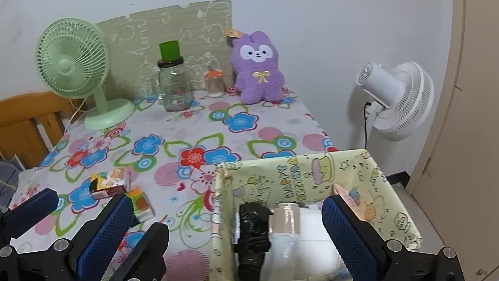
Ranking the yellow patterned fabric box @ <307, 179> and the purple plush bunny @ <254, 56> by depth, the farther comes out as the purple plush bunny.
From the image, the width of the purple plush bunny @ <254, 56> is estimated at 11.8 centimetres.
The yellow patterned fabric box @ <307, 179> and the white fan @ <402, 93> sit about 58.1 centimetres from each other.
